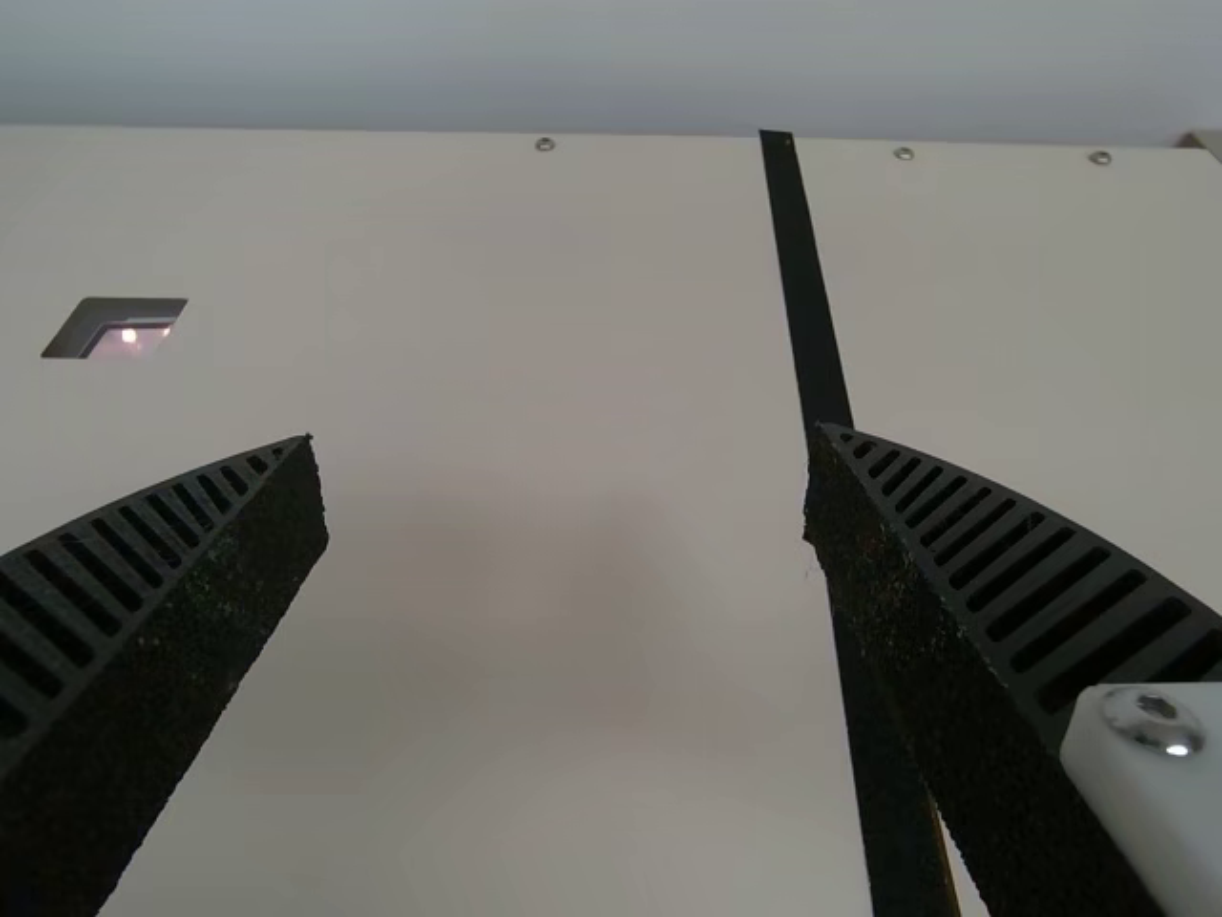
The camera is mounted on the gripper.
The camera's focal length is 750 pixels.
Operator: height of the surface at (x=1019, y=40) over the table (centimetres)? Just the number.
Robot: 5.1
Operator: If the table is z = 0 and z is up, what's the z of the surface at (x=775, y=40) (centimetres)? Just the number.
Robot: 4.7
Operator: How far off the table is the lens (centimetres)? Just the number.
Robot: 28.2
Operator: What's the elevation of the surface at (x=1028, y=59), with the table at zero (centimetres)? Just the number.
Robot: 4.0
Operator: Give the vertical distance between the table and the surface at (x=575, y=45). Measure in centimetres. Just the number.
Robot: 4.0
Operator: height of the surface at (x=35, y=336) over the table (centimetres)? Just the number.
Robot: 0.0
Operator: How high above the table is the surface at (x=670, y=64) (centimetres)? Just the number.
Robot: 2.8
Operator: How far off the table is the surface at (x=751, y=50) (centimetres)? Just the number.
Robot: 4.0
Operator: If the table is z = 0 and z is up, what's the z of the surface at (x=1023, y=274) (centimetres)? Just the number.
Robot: 0.0
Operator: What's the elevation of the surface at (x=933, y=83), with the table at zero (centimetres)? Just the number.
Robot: 2.0
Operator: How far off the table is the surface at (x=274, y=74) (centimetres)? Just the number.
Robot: 1.8
